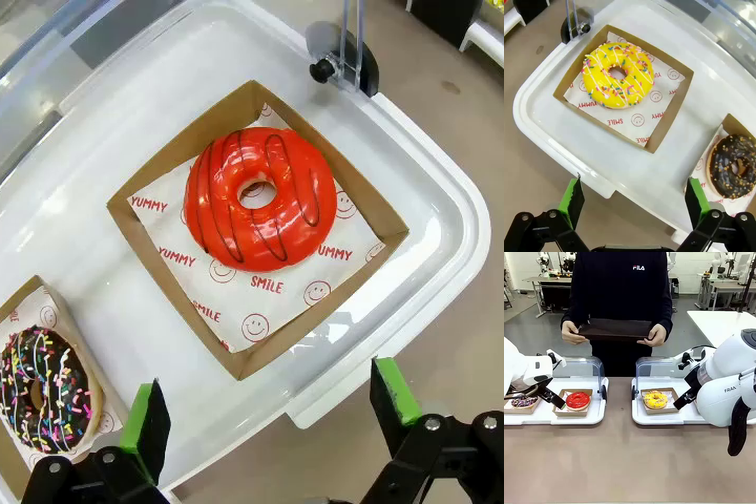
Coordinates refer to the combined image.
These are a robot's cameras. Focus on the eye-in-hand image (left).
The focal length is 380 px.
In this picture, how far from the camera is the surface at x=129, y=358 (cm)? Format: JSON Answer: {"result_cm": 25.0}
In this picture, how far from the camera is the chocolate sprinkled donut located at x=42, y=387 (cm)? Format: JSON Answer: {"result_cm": 22.1}
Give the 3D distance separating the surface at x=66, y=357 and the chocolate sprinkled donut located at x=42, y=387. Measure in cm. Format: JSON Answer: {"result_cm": 3.1}
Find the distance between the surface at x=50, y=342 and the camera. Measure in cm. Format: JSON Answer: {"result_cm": 22.7}
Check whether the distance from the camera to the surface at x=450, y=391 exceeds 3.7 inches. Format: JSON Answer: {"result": true}
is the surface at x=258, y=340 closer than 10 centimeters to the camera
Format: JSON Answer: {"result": false}
